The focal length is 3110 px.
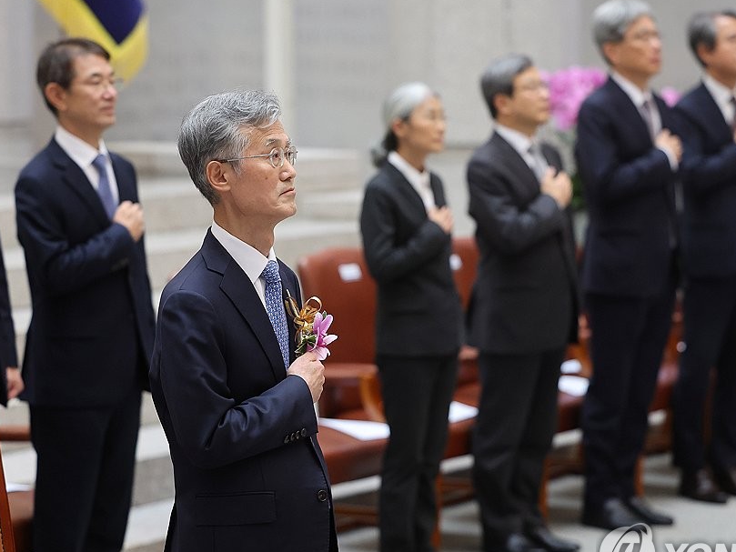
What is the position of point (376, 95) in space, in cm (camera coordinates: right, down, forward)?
(5, -113, 1954)

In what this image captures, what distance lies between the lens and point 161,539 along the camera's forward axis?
1026 cm

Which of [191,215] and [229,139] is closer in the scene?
[229,139]

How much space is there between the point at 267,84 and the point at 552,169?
6.83m

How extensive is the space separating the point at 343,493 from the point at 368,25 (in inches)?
301

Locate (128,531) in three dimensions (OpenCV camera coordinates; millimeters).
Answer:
(-789, 843, 10269)

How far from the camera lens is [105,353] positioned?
8.64 metres

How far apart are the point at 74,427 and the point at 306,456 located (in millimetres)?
2935

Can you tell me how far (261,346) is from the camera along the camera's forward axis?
5643 mm

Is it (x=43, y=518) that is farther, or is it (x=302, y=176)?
(x=302, y=176)

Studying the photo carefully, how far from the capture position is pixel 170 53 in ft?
67.7

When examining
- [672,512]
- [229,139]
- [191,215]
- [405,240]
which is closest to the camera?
[229,139]

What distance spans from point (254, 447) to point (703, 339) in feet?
23.0

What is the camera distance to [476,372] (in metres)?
12.8

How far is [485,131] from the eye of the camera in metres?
15.9

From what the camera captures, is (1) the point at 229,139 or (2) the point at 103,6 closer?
(1) the point at 229,139

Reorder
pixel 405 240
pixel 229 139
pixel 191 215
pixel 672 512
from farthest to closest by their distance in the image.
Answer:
pixel 191 215
pixel 672 512
pixel 405 240
pixel 229 139

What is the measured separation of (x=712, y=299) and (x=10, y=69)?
14.3ft

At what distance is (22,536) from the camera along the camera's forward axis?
8.57 m

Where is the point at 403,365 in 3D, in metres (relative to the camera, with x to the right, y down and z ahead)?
(0.11, 0.28, 9.94)

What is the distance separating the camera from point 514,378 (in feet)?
34.9

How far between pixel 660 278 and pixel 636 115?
603mm

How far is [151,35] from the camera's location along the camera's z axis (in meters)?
20.7
